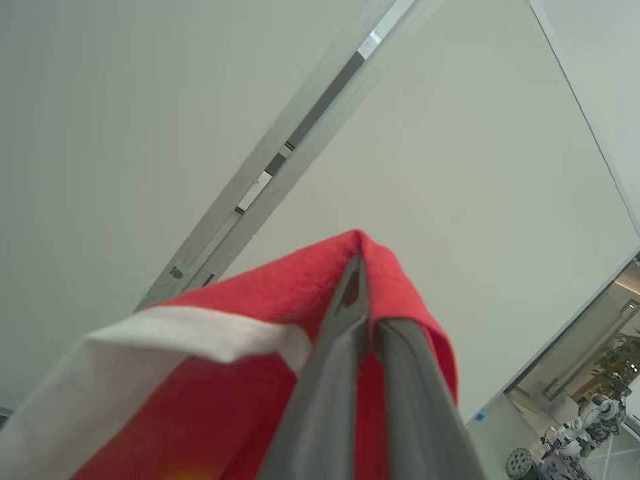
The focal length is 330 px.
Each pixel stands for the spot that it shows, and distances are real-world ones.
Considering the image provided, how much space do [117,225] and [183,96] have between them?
229mm

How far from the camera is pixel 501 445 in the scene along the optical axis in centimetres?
236.3

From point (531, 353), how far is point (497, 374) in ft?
0.46

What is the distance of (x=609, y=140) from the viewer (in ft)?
2.38

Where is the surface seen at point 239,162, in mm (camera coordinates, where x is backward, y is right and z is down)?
(-555, -131, -128)

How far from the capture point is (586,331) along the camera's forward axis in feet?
12.36

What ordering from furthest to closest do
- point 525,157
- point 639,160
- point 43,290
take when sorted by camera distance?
point 639,160 → point 525,157 → point 43,290

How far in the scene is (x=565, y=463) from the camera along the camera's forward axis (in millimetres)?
1802

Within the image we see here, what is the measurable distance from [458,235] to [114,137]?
670 millimetres

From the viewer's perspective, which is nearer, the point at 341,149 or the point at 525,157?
the point at 341,149

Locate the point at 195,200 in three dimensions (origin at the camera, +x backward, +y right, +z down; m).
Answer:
(-0.566, -0.204, -0.066)

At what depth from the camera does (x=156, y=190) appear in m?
0.54

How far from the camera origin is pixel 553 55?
1.975ft

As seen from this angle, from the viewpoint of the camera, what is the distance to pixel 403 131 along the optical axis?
23.45 inches

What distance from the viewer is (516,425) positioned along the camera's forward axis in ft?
9.47

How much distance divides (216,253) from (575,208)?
2.913 feet

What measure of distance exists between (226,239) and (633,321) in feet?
16.08

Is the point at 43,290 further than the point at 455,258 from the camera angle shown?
No

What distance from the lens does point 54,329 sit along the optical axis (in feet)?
1.96

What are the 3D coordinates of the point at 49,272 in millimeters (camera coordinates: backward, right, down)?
(-557, -427, 51)

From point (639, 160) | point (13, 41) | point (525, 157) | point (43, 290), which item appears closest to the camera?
point (13, 41)

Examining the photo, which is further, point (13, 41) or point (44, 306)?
point (44, 306)

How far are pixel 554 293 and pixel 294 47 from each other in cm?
96.7
